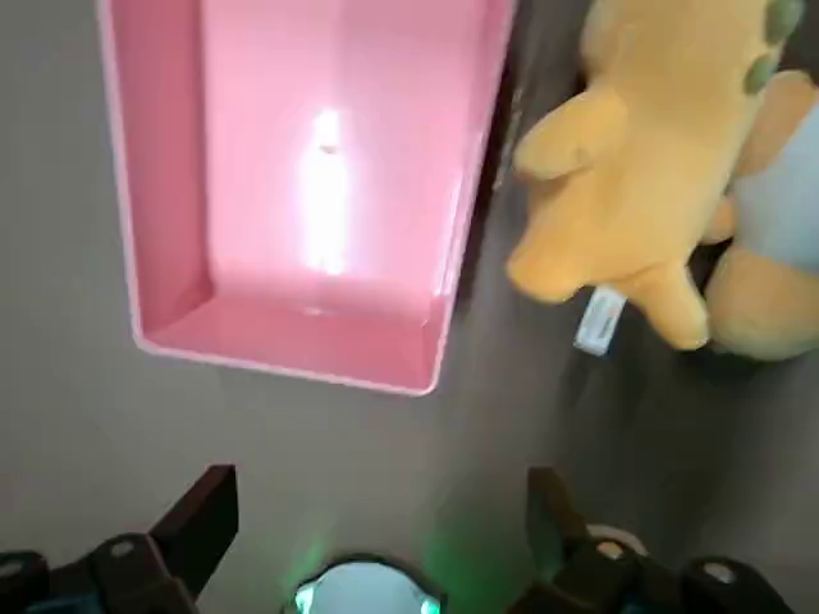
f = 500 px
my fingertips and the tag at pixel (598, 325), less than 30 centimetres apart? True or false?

true

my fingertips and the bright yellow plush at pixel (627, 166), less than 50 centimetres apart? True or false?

true

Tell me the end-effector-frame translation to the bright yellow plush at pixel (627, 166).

13.9 centimetres to the right, 12.2 centimetres up, 17.0 centimetres forward

